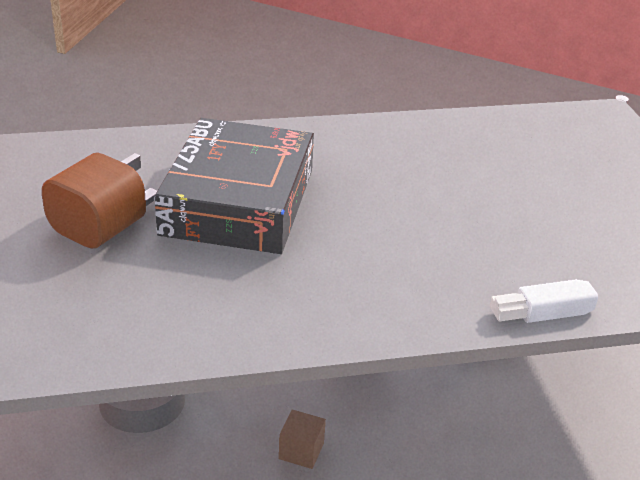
Find the distance between the box at (235, 185) and the camera. A rough figure will do. Don't use digits.
five hundred twelve millimetres

Find the distance between the plug at (546, 301) and the camera. A rough figure will do. Don't use digits.
four hundred sixty-nine millimetres

Find the distance between the block at (301, 439) and the camera. A rough figure will do. Don't use digits.
five hundred fifty-one millimetres

Find the distance between the surface at (194, 405) and the camera. A rough figure will do. Don't use digits.
five hundred ninety-seven millimetres

Find the distance between the charger at (96, 198) and the camera. A rough figure will do. Don't use digits.
four hundred eighty-seven millimetres

Find the distance between the surface at (162, 452) and the camera. A rough figure will do. Don't use digits.
five hundred sixty-six millimetres

